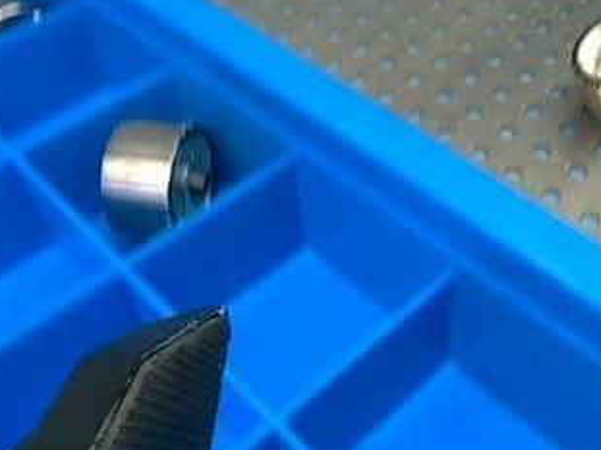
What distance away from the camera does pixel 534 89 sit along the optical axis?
1.017 feet

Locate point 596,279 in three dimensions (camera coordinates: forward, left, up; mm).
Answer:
(136, -55, -10)

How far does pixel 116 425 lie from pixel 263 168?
0.431ft

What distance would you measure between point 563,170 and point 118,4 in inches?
6.43

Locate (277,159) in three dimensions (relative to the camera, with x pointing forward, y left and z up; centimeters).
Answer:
(20.5, 0.6, 1.7)

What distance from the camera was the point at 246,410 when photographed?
166 mm

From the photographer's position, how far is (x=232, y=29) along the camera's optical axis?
0.675ft

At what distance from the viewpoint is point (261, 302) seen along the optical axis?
0.217 metres

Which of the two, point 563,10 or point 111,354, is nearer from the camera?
point 111,354

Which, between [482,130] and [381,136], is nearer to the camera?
[381,136]

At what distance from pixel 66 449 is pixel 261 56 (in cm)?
14.1

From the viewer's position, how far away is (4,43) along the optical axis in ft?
0.804

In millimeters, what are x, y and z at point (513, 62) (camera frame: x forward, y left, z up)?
(324, -93, 71)

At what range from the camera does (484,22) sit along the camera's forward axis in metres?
0.347

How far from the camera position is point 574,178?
27.3 cm

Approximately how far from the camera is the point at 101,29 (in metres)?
0.249

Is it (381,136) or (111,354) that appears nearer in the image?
(111,354)

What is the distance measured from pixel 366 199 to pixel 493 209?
0.037 meters

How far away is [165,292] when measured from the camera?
19.8cm

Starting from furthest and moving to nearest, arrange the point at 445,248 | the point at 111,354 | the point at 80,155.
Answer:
the point at 80,155, the point at 445,248, the point at 111,354

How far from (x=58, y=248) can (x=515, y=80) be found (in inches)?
7.59

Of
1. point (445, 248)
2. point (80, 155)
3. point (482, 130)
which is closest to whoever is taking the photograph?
point (445, 248)

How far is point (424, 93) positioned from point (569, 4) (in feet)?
0.311
